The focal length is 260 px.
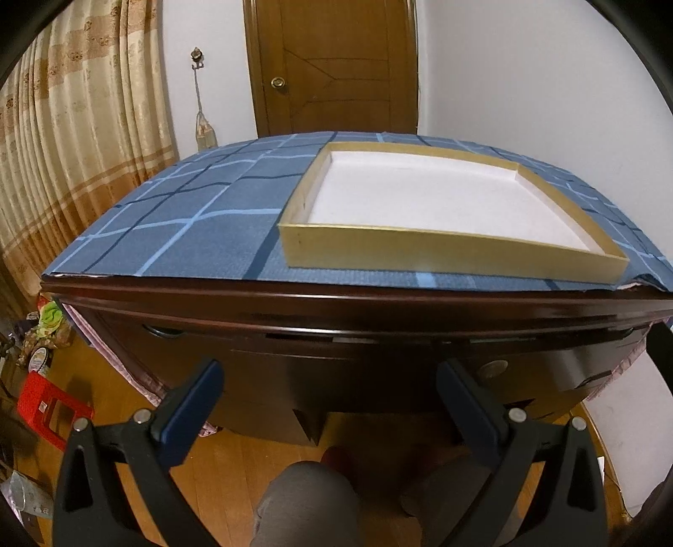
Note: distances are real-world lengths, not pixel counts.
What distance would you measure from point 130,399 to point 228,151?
1063mm

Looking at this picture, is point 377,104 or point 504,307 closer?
point 504,307

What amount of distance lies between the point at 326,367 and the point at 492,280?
135mm

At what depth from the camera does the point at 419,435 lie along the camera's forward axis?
28.25 inches

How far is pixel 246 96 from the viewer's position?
3.259 feet

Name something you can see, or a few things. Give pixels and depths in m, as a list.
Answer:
- closed drawer (420, 370): 0.189 m
- desk (336, 302): 0.145 m
- blue checked cloth (189, 227): 0.218 m
- shallow tray (442, 247): 0.133 m

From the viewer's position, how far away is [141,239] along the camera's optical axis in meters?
0.213

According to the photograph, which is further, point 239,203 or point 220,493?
point 220,493

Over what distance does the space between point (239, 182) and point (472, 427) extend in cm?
34.5

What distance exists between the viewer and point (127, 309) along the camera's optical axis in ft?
0.592

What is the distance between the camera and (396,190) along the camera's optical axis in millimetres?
256

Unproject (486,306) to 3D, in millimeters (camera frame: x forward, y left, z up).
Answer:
(137, -95, -12)

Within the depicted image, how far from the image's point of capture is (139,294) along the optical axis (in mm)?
164

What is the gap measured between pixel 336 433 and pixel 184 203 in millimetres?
775

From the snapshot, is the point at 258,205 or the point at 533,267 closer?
the point at 533,267

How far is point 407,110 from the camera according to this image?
106.9cm

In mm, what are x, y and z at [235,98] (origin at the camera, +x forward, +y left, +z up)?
(985, 483, 953)

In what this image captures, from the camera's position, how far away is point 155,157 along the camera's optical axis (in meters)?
0.927
